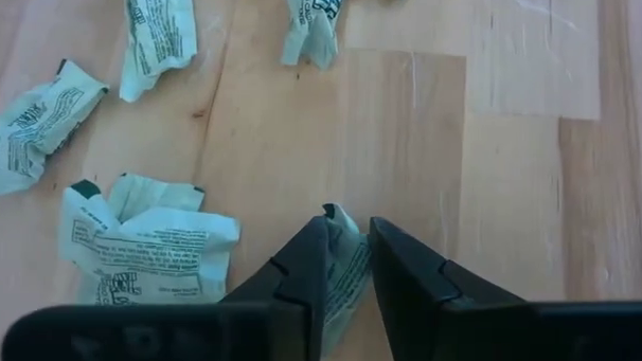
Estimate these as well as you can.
(1) Tell me the distance from the camera to the point at x=370, y=222. Measure in cm. Roughly is fine. Digits only.
Solution: 11
(2) If I'm looking through this camera, how far away is the point at x=538, y=161 in cm? Roughly is fine. Digits only.
Solution: 11
(3) Which object lies further away from the lens, the point at x=228, y=78 or the point at x=308, y=282?
Solution: point at x=228, y=78
(4) In this image, is the point at x=14, y=46 over 6 cm away from the camera?
Solution: Yep.
